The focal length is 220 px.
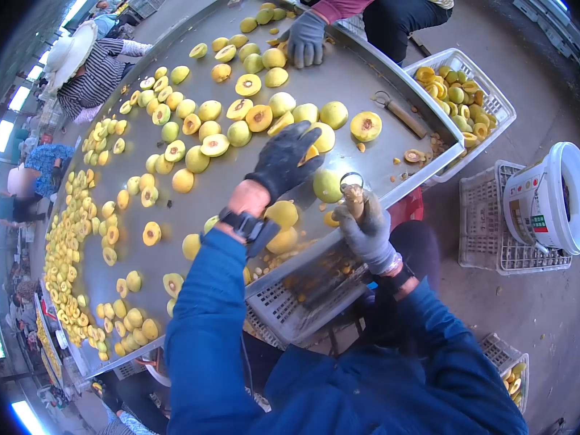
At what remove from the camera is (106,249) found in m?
0.58

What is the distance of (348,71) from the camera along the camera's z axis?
1.695ft

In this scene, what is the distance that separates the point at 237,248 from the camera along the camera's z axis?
0.31m

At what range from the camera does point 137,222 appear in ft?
1.96

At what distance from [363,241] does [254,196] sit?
170mm

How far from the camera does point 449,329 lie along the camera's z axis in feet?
0.84

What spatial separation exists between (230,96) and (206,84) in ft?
0.44

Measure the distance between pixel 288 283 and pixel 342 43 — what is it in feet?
2.73

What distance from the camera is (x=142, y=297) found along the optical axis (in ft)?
1.88

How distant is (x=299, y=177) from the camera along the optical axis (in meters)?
0.35

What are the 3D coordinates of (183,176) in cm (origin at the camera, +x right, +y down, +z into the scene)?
(-27.2, -10.4, 51.4)

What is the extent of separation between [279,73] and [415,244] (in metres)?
0.50

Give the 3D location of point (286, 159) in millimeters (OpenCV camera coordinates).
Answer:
(-5, -88, 331)

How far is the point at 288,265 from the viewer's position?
399 mm

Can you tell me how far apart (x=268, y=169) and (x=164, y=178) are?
1.371 feet

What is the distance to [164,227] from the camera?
0.55m

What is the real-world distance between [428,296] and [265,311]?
1.448ft

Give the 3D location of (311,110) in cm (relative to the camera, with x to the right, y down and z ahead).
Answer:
(4.3, -23.0, 43.9)
